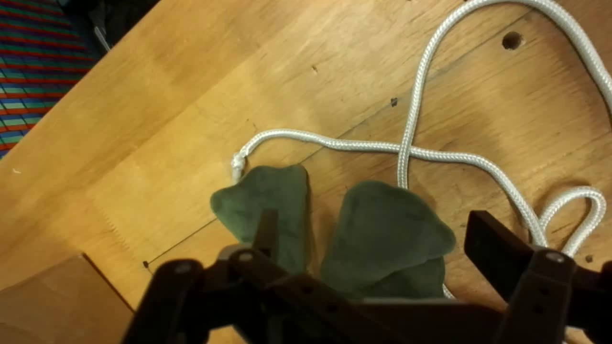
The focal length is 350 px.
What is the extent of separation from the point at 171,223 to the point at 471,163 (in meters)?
0.216

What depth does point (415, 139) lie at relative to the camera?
215 millimetres

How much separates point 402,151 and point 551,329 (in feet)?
0.482

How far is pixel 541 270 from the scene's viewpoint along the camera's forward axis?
0.351 feet

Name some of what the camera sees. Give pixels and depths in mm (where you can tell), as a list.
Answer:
- cord [366, 145]
- leaves [385, 234]: 202 mm

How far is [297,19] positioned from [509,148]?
0.487 feet

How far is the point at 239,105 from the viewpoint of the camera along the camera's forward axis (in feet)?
0.779

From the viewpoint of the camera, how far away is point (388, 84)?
212 mm

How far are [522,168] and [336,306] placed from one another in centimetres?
17.1

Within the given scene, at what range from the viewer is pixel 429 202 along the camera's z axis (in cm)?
22.1

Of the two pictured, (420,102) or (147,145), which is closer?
(420,102)

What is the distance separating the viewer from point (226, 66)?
23.4 centimetres

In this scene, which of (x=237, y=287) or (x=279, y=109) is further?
(x=279, y=109)

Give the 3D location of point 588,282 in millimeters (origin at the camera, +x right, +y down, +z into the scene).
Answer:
(89, 34, 111)

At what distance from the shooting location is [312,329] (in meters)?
0.080

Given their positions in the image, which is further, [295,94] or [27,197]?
[27,197]

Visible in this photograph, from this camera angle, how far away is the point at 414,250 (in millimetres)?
197

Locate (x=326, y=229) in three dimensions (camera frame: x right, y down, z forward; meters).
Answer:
(0.013, 0.038, 0.242)
